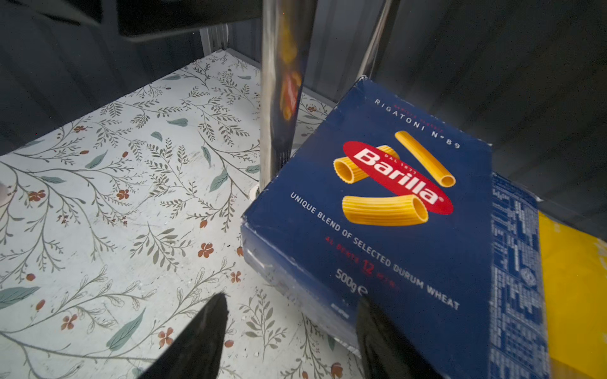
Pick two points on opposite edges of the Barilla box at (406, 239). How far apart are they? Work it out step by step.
Actual span ≈ 15.2 cm
Opposite edges: (280, 170), (491, 285)
Span in pixels = √((491 - 280)² + (285 - 170)²) = 240 px
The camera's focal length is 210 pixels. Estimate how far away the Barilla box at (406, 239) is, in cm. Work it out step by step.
Distance = focal length · actual span / span in pixels = 210 · 15.2 / 240 = 13.3 cm
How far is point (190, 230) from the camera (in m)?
0.251
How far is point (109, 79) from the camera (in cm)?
36.7
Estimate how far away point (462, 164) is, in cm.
18.3
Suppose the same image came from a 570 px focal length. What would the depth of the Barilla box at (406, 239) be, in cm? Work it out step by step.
Distance = focal length · actual span / span in pixels = 570 · 15.2 / 240 = 36.1 cm
